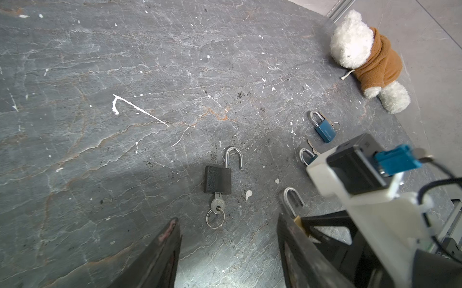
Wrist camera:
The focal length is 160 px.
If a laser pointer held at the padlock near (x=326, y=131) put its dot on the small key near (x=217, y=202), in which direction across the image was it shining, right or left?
left

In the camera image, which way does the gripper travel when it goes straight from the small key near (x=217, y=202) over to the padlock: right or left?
right

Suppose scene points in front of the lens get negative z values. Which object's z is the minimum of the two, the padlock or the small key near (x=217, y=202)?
the padlock

